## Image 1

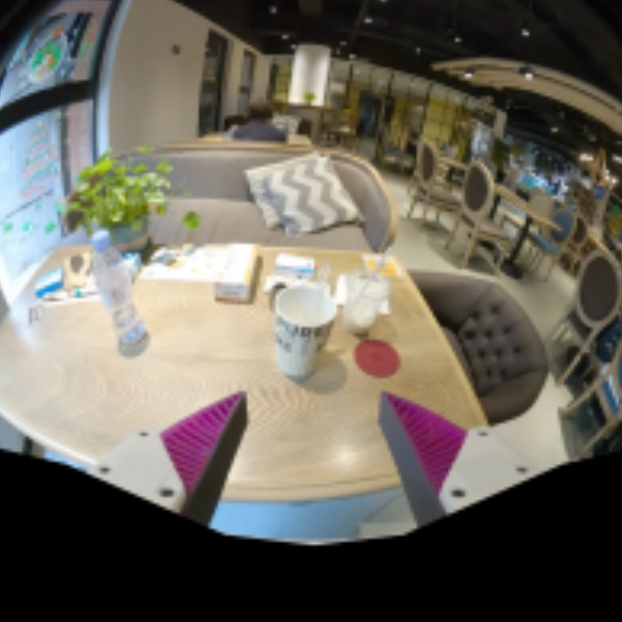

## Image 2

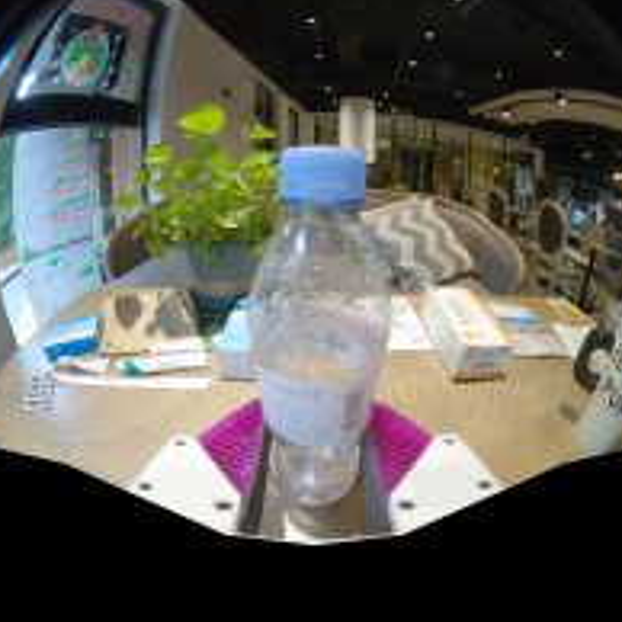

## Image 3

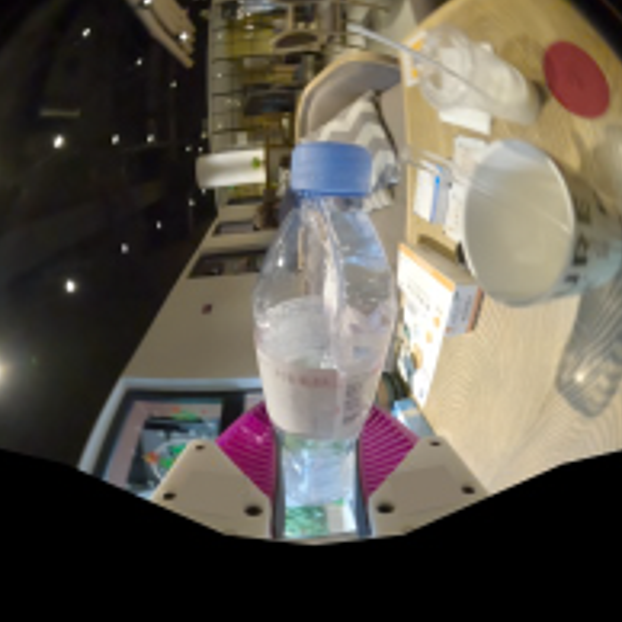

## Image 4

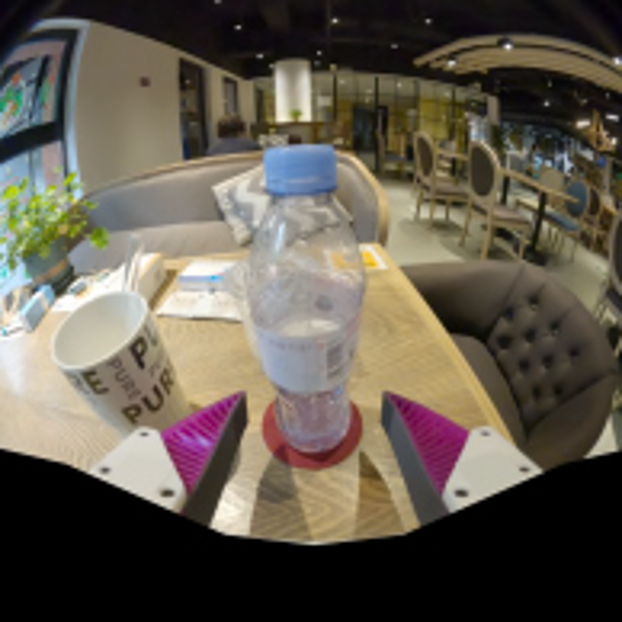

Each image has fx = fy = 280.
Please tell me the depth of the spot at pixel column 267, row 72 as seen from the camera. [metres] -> 4.050 m
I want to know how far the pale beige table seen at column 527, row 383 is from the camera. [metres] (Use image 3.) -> 0.224 m
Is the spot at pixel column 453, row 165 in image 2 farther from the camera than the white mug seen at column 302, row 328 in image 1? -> yes
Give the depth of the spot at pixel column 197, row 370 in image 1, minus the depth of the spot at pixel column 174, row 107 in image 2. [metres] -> -0.875 m
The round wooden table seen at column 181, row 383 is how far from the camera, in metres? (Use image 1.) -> 0.414 m
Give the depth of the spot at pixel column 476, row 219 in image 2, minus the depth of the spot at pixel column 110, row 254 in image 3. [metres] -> -1.302 m
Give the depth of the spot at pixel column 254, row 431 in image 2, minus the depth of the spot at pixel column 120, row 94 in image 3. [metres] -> -1.883 m
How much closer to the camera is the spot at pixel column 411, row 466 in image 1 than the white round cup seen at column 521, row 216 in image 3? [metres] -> 0.044 m
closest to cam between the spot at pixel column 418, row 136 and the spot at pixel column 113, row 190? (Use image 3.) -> the spot at pixel column 418, row 136
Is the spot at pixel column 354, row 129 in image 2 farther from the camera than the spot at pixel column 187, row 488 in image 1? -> yes
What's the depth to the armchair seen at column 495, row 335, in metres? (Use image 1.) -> 0.815 m
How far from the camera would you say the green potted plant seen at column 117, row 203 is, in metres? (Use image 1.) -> 0.497 m
